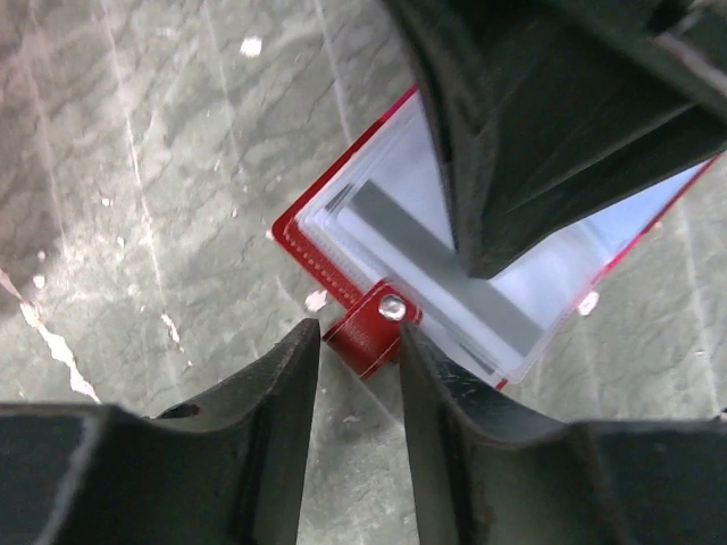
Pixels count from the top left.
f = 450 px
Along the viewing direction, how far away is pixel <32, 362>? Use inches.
6.1 in
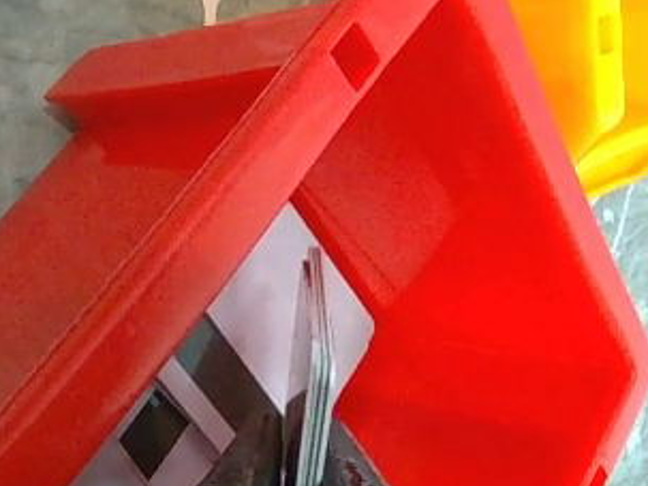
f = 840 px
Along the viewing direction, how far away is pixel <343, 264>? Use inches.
8.5 in
